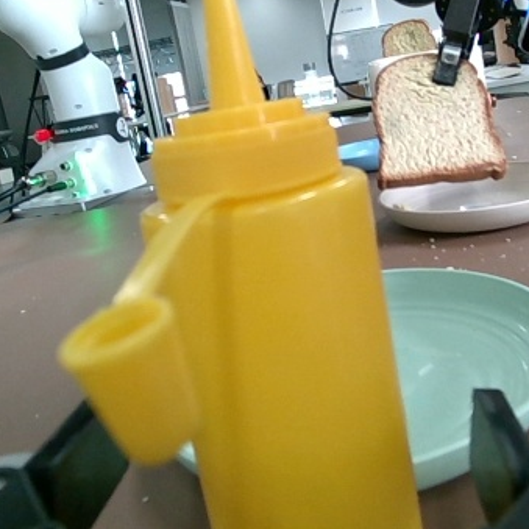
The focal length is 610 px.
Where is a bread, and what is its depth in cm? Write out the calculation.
Position in the image: (437, 131)
Edge pixels: (376, 123), (493, 113)
Span in the image = sqrt((493 - 376)^2 + (123 - 113)^2) = 117 px
True span: about 11.1 cm
Distance from the camera = focal length * true span / span in the image = 610 * 11.1 / 117 = 57.9 cm
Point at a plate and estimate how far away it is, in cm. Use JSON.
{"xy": [472, 214], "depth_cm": 49.9}
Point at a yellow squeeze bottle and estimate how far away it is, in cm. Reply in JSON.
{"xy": [242, 344], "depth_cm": 10.9}
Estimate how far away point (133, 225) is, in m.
0.810
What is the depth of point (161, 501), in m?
0.242
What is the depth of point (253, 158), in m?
0.109
